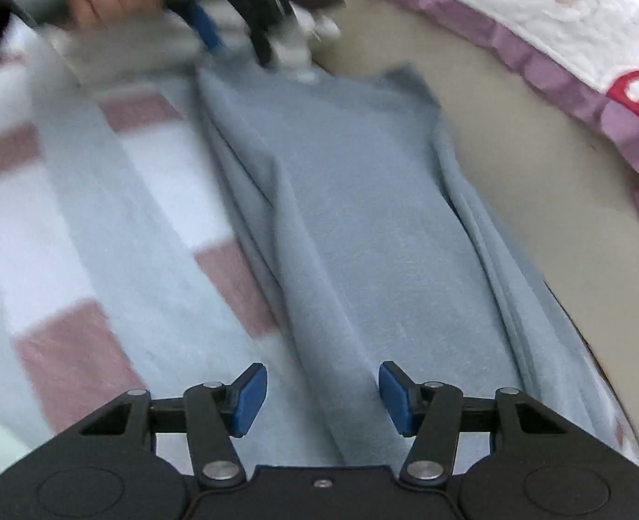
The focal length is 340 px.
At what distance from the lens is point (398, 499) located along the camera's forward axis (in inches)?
1.79

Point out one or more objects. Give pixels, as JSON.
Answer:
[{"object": "checked blanket", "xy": [72, 226]}]

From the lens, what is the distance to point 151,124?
0.242 metres

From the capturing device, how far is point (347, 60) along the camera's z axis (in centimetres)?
48.6

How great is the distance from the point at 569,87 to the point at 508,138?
0.114 meters

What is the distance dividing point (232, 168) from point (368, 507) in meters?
0.234

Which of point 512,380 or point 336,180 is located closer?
point 512,380

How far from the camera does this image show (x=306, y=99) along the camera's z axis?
363 mm

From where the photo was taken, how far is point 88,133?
20.6cm

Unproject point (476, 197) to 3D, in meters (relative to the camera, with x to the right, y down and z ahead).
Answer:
(0.181, -0.075, 0.369)

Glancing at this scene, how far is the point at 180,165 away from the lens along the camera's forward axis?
22.5 centimetres

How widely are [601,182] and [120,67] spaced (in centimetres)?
54.8

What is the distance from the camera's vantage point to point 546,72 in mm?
301

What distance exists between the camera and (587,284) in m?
0.357

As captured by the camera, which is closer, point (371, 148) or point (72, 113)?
point (72, 113)

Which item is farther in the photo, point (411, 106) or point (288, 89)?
point (411, 106)

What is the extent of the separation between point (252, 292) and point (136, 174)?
11.4 centimetres

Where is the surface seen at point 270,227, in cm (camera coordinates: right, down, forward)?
(-3.1, -2.1, 21.9)
